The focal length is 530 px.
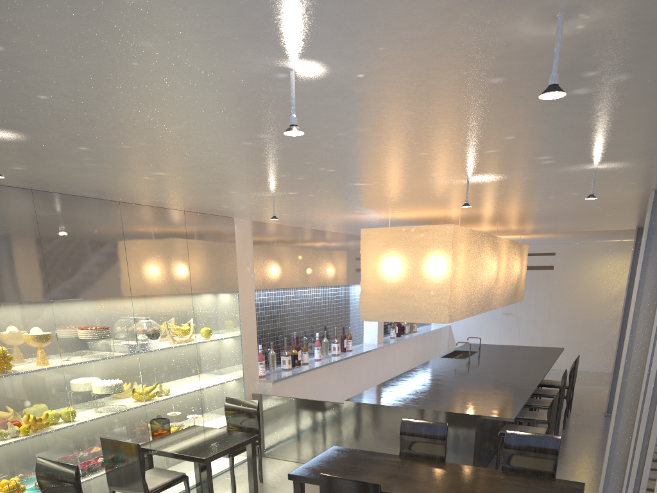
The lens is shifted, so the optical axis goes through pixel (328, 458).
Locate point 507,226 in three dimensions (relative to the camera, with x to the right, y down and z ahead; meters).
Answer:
(1.06, -1.38, 3.14)

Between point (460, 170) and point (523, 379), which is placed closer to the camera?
point (460, 170)

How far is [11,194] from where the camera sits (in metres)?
1.60

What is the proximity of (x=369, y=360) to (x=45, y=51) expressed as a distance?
3469mm

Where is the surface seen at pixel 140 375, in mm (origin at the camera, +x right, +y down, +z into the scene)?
(-766, -338, 2148)

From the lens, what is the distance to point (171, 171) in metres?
1.39

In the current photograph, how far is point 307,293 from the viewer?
349 centimetres

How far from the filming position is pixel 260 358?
9.68ft

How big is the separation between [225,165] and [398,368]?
3.42 metres

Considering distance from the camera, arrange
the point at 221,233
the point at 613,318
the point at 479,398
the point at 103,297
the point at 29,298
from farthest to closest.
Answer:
the point at 613,318 > the point at 479,398 > the point at 221,233 > the point at 103,297 > the point at 29,298

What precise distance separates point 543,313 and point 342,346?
2.72m

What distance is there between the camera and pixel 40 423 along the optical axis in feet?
5.87

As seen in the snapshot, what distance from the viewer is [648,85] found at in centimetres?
78

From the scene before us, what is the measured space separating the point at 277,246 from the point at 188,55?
7.61 feet

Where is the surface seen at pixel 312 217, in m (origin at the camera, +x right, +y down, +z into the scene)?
(-0.08, -1.17, 2.57)

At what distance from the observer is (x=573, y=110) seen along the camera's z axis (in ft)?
2.96

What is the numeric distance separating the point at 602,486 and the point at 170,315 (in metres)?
1.92

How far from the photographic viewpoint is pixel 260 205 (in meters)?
2.08

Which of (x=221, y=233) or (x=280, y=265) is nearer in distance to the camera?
(x=221, y=233)

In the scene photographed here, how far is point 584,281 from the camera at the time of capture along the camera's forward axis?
5.20 metres

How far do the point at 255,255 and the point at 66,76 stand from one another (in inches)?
81.4

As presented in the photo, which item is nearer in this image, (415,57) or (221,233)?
(415,57)

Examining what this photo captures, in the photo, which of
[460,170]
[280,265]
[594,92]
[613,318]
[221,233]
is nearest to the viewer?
[594,92]
